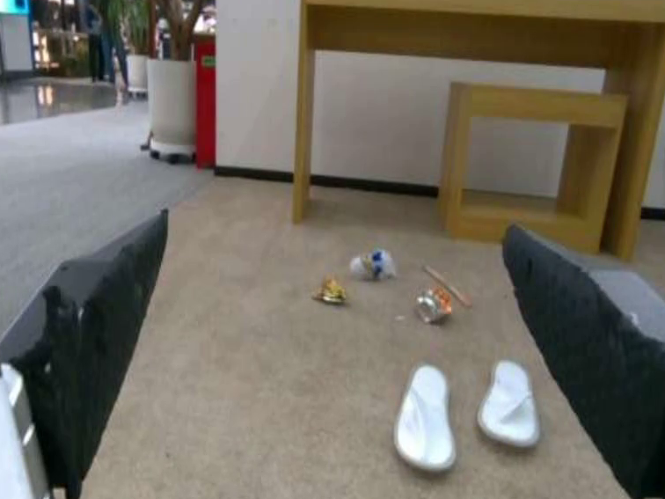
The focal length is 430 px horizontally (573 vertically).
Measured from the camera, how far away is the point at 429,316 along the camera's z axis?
1.126 m

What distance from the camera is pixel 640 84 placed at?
5.285 feet

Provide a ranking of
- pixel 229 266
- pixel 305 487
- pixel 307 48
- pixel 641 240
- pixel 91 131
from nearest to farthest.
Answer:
pixel 305 487 → pixel 229 266 → pixel 307 48 → pixel 641 240 → pixel 91 131

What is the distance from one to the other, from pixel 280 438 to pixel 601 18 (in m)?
1.530

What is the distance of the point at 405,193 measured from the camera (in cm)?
225.1

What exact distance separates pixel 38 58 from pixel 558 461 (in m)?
8.178

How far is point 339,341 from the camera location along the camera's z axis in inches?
40.20

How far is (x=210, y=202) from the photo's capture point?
1.856 m

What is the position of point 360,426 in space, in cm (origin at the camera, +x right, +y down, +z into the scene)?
(4.9, 24.2, 79.1)

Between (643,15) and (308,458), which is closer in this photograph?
(308,458)

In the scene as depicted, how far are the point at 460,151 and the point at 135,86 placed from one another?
5.306 meters

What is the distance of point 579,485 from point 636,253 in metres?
1.332

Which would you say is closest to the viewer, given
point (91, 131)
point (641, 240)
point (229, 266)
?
point (229, 266)

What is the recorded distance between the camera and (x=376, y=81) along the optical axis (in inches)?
84.88

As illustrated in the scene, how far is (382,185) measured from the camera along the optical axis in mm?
2249

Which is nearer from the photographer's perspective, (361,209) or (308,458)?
(308,458)

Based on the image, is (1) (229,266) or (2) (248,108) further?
(2) (248,108)

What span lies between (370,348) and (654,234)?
1.681m

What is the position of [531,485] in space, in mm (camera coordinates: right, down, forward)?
(321, 287, 716)

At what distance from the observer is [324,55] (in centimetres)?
214.2

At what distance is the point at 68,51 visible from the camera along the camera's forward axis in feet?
21.771

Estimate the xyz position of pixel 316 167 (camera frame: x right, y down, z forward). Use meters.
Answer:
(-0.089, -0.324, 2.247)

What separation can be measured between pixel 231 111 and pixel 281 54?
1.126ft
